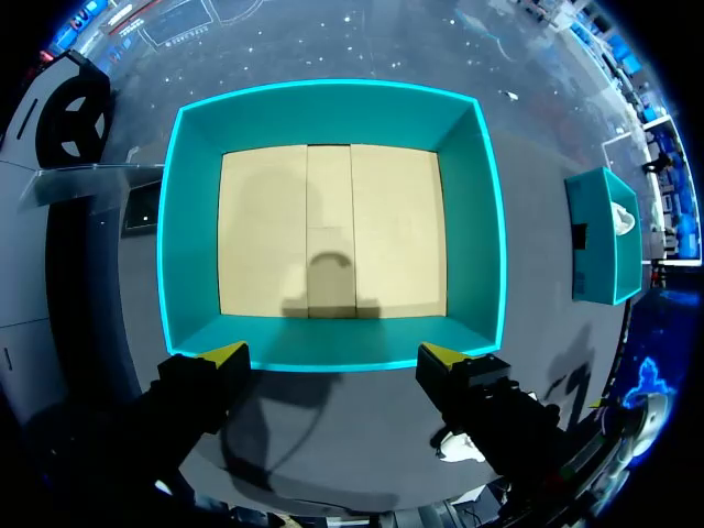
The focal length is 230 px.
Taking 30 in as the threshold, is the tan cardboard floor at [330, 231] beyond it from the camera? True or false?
false
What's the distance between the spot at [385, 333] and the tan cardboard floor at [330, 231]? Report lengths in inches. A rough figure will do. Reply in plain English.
A straight line from the spot at [385, 333] to the tan cardboard floor at [330, 231] would be 6 in long.
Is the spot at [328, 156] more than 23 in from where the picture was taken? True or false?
false
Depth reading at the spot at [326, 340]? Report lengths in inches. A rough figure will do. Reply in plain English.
The estimated depth of the spot at [326, 340] from the camera is 10 in.
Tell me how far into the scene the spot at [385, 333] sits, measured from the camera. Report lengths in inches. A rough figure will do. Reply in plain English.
Relative to the camera, the spot at [385, 333] sits at a depth of 11 in.
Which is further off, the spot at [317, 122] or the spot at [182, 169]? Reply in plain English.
Comparing the spot at [317, 122] with the spot at [182, 169], the object at greater depth is the spot at [317, 122].
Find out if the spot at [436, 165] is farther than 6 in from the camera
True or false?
true
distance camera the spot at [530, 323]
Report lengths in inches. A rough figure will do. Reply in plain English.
In camera coordinates, the spot at [530, 323] has a depth of 14 in.
